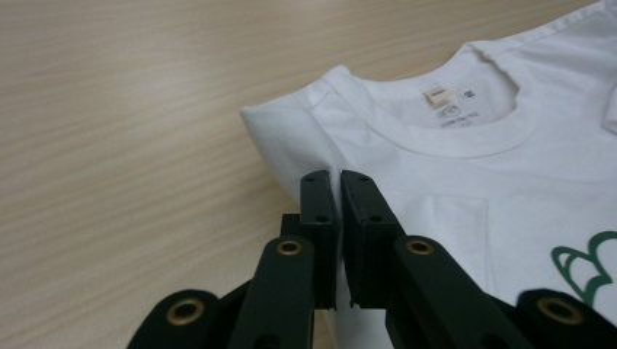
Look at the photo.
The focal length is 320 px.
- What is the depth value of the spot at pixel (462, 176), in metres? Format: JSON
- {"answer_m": 0.173}
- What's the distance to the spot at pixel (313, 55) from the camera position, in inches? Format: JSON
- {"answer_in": 9.6}
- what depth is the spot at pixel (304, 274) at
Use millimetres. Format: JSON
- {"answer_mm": 63}
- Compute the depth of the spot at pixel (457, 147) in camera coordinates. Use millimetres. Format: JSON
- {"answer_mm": 183}
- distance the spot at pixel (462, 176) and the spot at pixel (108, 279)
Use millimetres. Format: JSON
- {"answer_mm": 179}
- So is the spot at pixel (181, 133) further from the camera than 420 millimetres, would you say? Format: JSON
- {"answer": false}
